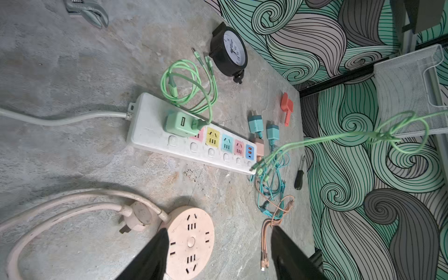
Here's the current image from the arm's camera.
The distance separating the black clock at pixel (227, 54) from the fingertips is 38.3 centimeters.
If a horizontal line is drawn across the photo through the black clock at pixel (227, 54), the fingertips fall below it.
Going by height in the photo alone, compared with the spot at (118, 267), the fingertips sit higher.
